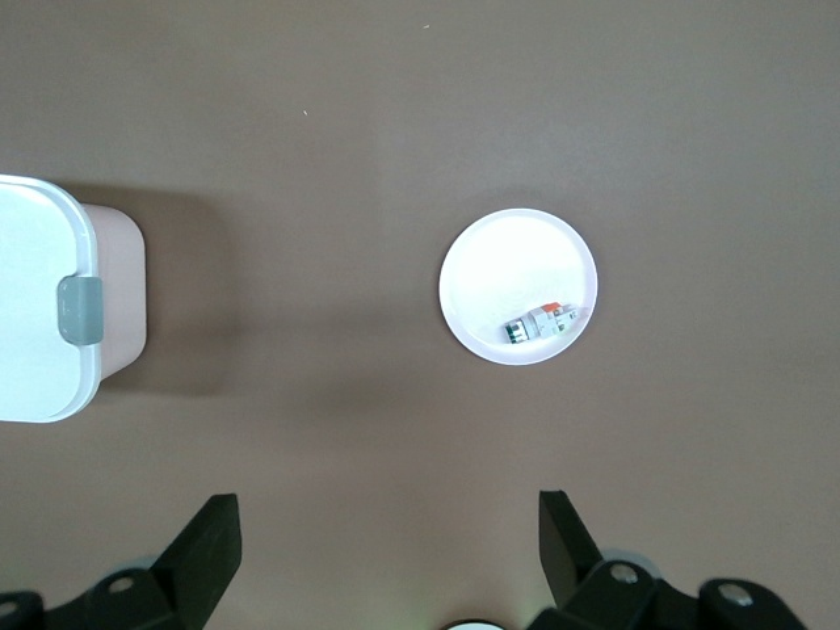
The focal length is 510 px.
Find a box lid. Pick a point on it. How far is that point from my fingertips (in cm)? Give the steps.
Where the fingertips would meet: pixel (389, 502), depth: about 16.4 cm
Box lid: pixel (50, 288), depth: about 47.3 cm
Forward = object depth - fingertip depth = 47.3 - 16.4 = 30.9 cm
Right of the fingertips: about -34.0 cm
Down from the fingertips: about -8.7 cm
Straight-line distance = sqrt(forward^2 + right^2 + down^2) = sqrt(30.9^2 + (-34.0)^2 + (-8.7)^2) = 46.8 cm
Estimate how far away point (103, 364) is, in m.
0.519
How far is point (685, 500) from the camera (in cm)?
64.8
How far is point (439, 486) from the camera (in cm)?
65.7
